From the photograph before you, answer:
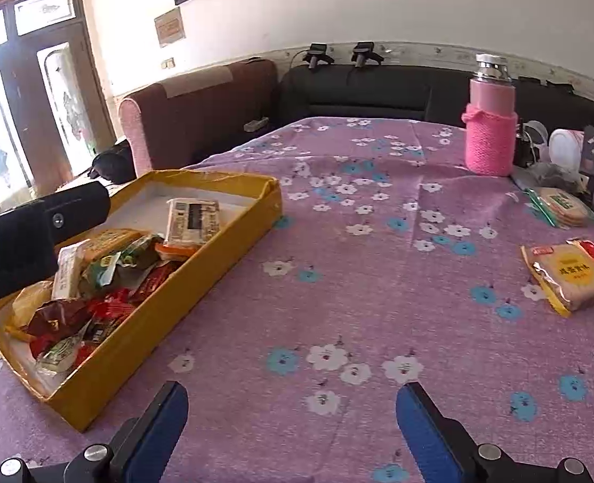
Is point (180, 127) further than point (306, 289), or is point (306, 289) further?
point (180, 127)

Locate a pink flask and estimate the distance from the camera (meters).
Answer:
(492,123), 0.381 meters

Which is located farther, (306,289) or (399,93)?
(399,93)

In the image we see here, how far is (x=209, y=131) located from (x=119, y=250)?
137.9 centimetres

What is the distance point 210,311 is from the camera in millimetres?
257

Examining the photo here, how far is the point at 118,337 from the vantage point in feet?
0.62

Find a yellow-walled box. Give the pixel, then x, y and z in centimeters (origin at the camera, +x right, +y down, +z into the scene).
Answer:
(186, 294), at (-8.9, 4.1, 25.0)

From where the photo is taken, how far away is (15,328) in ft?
0.78

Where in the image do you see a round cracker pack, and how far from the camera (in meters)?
(562,203), 0.324 meters

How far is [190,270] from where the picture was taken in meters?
0.25

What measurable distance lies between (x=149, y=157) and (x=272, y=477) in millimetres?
1458

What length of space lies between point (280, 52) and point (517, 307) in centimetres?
204.2

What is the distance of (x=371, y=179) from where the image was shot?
0.43 m

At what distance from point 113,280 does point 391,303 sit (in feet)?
0.79

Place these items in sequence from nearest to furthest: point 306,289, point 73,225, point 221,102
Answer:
point 73,225
point 306,289
point 221,102

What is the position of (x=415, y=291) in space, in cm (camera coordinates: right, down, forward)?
(9.5, 3.8, 24.9)

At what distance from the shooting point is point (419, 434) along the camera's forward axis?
0.266ft

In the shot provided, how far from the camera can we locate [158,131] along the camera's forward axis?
1.32 m

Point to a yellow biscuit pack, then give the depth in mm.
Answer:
(572, 275), 212 mm

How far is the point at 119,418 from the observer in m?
0.17

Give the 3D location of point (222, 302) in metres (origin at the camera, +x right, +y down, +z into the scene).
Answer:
(-0.062, 0.049, 0.264)
